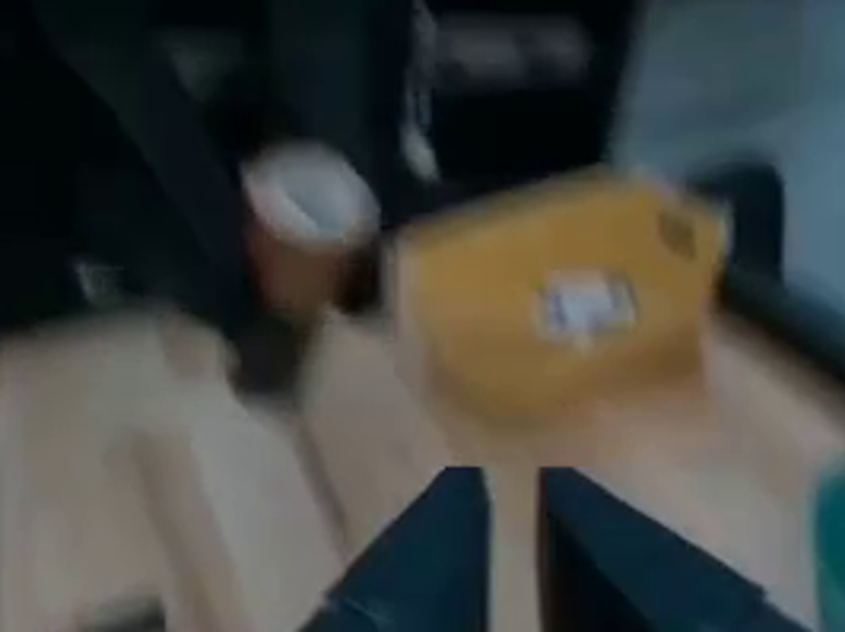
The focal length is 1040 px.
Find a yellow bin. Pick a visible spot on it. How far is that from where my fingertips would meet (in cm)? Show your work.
Where the fingertips would meet: pixel (502, 509), depth: about 10.9 cm
Yellow bin: pixel (560, 277), depth: about 58.3 cm
Forward = object depth - fingertip depth = 58.3 - 10.9 = 47.4 cm
Right of the fingertips: about 7.9 cm
Down from the fingertips: about -5.0 cm
Straight-line distance = sqrt(forward^2 + right^2 + down^2) = sqrt(47.4^2 + 7.9^2 + (-5.0)^2) = 48.3 cm
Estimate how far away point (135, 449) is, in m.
0.511
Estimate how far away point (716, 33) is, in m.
3.880
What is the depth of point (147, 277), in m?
0.154
